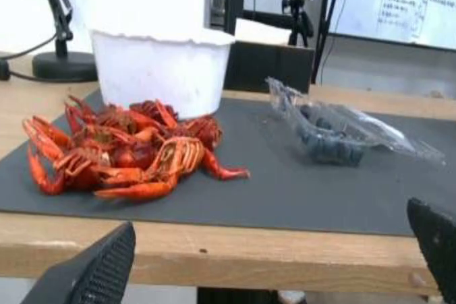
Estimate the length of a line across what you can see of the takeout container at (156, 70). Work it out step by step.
True size ≈ 18.6 cm
Opposite edges: (96, 66), (224, 76)
Size in the image = √((224 - 96)² + (76 - 66)²) = 128 px
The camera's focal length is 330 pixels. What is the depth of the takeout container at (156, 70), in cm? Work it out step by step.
Distance = focal length × true size / size in the image = 330 × 18.6 / 128 = 48.0 cm
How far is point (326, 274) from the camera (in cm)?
25.3
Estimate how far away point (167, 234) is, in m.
0.259
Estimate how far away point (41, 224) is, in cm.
25.4
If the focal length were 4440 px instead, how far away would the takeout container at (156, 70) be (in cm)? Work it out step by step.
Distance = focal length × true size / size in the image = 4440 × 18.6 / 128 = 645.2 cm
